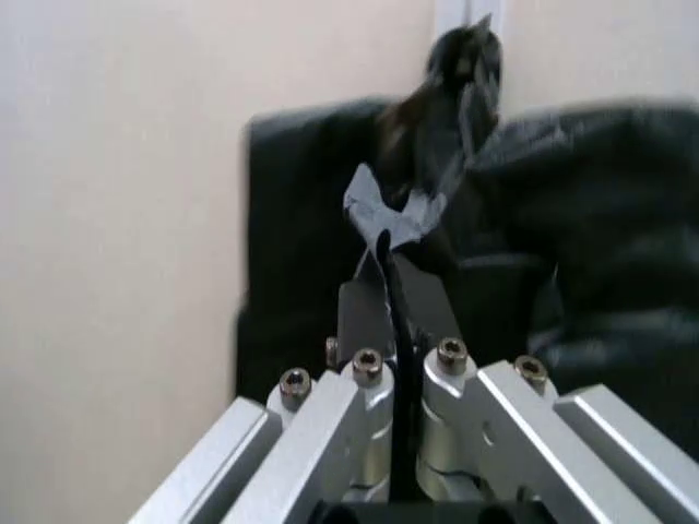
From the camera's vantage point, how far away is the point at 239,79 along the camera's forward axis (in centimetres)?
34.5

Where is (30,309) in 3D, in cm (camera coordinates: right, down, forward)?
(-38.2, 4.1, 42.8)

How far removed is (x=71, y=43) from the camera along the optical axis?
1.336 ft

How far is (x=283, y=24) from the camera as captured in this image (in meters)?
0.331

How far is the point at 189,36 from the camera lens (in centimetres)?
36.2

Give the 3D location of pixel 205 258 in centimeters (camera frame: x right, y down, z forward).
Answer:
(-13.9, -0.5, 35.5)

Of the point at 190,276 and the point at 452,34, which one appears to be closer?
the point at 452,34

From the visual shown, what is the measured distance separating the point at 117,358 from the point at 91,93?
0.742 feet

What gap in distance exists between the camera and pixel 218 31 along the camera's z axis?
352 millimetres

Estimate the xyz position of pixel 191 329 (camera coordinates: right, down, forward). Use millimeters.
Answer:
(-154, 49, 357)

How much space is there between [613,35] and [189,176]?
0.370 metres

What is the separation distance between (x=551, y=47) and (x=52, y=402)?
58.1cm

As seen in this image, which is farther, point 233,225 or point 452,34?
point 233,225

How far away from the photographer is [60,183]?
41.3 cm

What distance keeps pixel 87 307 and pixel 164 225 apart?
12.9 centimetres

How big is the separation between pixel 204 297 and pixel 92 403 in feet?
0.600

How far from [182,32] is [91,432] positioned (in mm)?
349

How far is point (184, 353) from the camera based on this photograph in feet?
1.178

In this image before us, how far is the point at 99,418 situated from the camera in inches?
15.70

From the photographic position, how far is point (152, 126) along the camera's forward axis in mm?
376
